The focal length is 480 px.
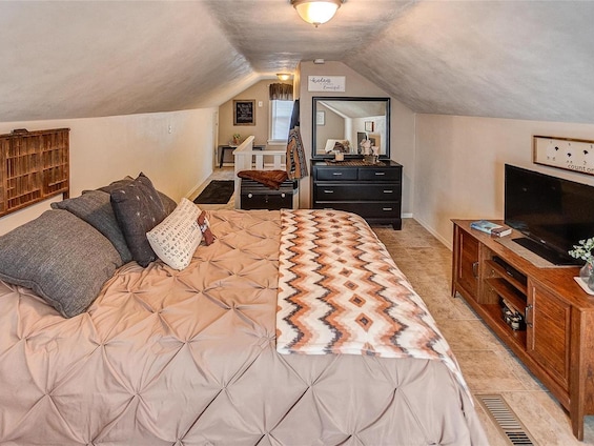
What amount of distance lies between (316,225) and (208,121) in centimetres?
677

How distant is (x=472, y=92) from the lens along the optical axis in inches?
139

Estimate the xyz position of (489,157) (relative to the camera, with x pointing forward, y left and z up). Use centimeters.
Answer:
(398, -160, 55)

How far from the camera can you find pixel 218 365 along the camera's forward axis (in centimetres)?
158

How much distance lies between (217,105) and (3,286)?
8.23 metres

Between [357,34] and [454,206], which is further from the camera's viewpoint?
[454,206]

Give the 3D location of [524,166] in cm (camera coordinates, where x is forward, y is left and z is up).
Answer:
(344, -164, 41)

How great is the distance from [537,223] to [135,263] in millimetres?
2327

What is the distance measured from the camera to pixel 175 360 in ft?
5.20

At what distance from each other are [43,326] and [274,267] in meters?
1.02

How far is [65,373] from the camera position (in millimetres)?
1574

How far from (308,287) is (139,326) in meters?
0.70

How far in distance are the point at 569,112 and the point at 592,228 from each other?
2.54 feet

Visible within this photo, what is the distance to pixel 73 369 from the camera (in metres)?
1.58

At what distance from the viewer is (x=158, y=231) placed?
2328 mm

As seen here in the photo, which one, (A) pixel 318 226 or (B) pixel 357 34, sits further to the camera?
(B) pixel 357 34

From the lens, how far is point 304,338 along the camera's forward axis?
163 centimetres

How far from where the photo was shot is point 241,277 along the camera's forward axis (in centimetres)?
219

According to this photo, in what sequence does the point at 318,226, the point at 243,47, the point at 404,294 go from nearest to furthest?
the point at 404,294
the point at 318,226
the point at 243,47

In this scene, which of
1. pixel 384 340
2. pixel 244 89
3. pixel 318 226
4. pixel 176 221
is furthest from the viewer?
pixel 244 89

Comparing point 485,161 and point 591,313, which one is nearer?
point 591,313

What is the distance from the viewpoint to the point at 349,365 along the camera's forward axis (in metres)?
1.57

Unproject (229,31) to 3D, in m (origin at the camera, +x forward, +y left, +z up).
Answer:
(3.62, 0.51, 1.46)
